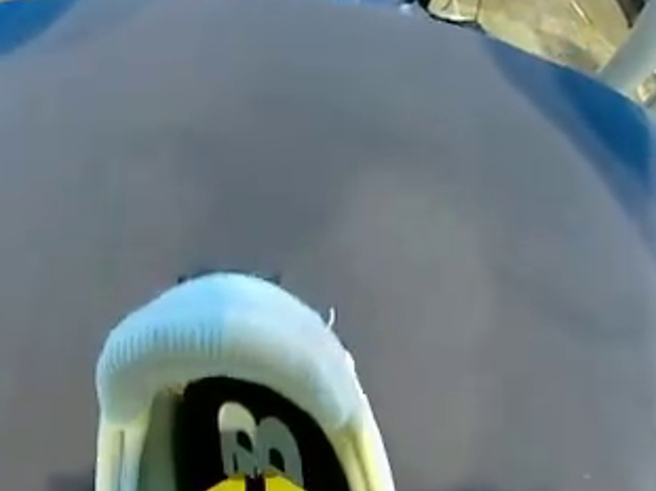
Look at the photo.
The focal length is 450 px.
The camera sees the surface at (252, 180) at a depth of 20.9 cm.
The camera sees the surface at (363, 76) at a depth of 24.5 cm.
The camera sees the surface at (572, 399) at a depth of 19.9 cm.
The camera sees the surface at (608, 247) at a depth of 23.7 cm.
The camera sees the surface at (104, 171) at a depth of 19.8 cm.
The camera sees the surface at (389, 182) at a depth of 22.1 cm.
